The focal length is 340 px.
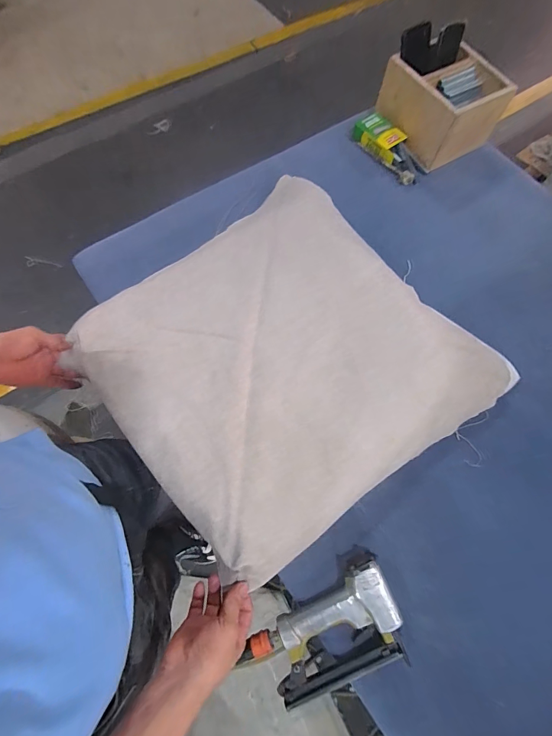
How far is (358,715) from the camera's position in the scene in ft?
3.45

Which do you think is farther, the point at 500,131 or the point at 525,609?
the point at 500,131

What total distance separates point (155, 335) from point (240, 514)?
0.994 feet

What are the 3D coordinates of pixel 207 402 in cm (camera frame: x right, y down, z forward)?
(-10.4, 5.3, 52.4)

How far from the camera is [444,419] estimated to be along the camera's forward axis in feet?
1.79

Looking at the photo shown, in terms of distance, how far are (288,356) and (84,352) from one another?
318 millimetres

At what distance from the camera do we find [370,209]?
0.76 metres

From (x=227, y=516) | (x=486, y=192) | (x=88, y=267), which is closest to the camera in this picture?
(x=227, y=516)

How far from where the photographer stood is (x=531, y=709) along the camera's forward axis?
1.533ft

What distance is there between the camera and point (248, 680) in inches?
42.90

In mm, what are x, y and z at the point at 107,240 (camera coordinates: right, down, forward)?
(-347, -262, 707)

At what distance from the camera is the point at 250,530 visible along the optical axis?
45.8 cm

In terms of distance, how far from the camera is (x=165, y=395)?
0.52 metres

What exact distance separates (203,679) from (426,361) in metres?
0.51

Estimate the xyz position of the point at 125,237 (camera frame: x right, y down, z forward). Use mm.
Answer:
(-314, -274, 717)

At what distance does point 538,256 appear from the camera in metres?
0.75

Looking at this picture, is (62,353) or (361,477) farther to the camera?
(62,353)

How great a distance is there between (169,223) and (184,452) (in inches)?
19.66

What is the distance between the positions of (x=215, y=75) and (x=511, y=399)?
2.48 m

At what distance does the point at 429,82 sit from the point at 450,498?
0.87 metres

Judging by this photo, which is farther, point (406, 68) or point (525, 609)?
point (406, 68)

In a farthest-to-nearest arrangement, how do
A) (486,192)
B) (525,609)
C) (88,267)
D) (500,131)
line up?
(500,131), (486,192), (88,267), (525,609)

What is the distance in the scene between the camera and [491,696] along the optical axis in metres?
0.48
